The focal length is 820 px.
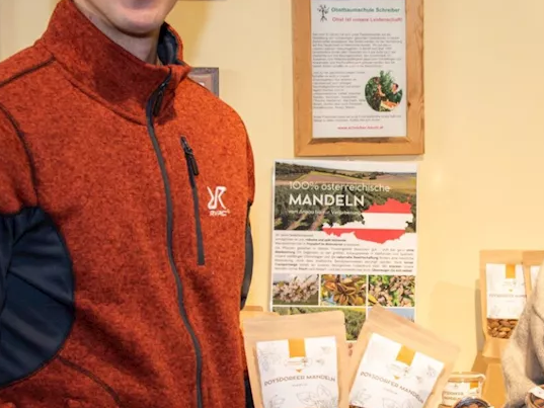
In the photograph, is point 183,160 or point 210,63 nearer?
point 183,160

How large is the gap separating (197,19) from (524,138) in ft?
3.06

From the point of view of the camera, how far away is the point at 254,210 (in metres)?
2.24

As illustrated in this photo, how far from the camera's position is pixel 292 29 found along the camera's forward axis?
2157 millimetres

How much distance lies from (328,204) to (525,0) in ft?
2.52

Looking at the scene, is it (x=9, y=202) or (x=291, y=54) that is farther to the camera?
(x=291, y=54)

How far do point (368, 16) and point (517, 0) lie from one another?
0.41m

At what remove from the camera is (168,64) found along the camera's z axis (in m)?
1.34

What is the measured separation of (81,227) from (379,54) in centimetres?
125

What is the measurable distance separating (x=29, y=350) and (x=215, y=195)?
0.34 meters

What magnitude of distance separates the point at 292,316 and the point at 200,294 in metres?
0.22

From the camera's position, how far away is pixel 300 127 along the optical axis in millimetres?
2177

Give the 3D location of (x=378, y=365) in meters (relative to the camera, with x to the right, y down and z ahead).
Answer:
(0.18, 0.28, 1.40)

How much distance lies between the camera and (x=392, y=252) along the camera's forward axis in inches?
87.2

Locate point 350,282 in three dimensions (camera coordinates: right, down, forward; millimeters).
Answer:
(213, 214, 2223)

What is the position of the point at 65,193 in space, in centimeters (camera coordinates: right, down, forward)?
(-26, -1, 110)

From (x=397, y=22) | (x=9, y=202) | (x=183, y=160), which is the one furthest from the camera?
(x=397, y=22)

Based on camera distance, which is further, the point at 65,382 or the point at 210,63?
the point at 210,63

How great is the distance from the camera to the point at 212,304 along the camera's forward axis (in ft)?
4.02

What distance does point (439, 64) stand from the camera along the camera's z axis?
217cm

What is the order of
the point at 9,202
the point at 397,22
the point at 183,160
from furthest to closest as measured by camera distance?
the point at 397,22
the point at 183,160
the point at 9,202

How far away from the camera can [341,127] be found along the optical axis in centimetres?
218

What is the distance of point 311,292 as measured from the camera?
2.23 m
